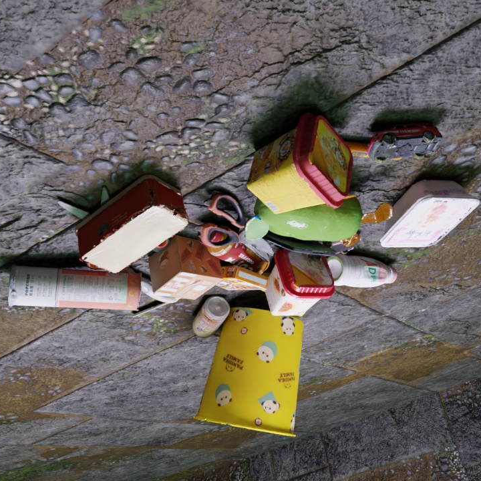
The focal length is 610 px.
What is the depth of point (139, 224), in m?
0.91
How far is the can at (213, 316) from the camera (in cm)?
138.3
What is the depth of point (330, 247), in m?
1.20
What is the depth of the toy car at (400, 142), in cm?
94.5
